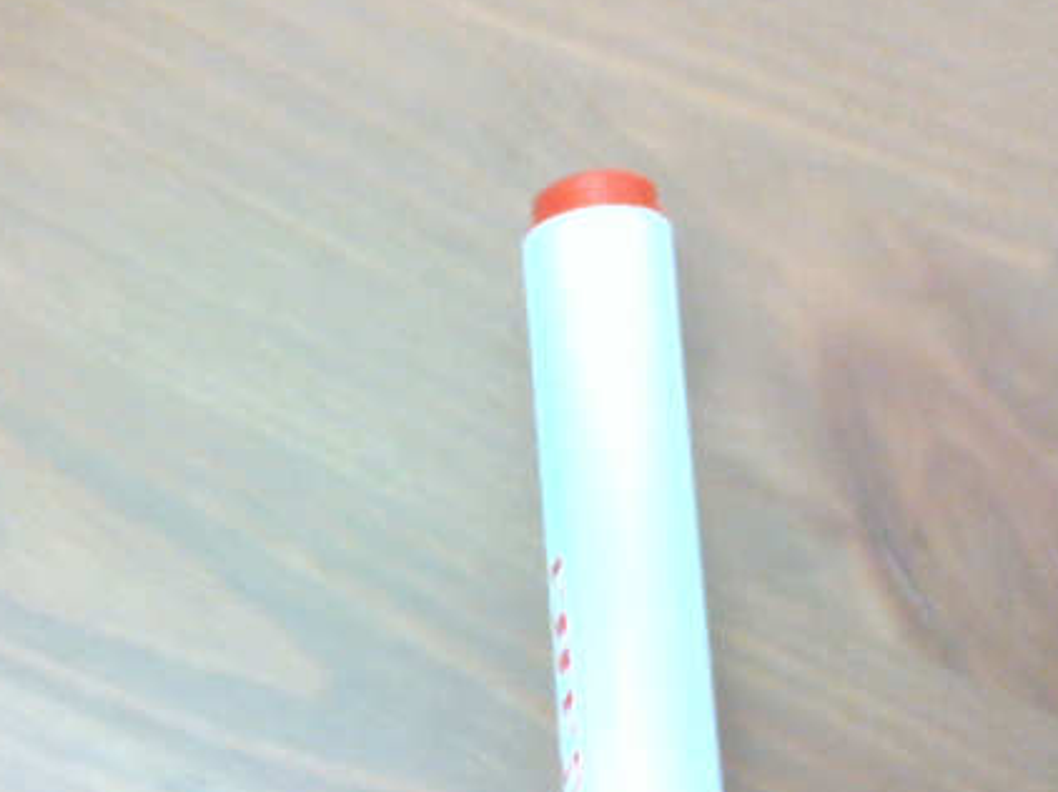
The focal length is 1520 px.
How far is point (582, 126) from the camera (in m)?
0.185
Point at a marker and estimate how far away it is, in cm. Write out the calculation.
Location: (628, 655)
Edge pixels: (553, 658), (708, 647)
Size in pixels = √((708 − 553)² + (658 − 647)²) = 155 px
Actual size ≈ 1.6 cm
Depth = focal length × actual size / size in pixels = 1520 × 1.6 / 155 = 15.7 cm
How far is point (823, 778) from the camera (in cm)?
17.1
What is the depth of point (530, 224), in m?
0.183
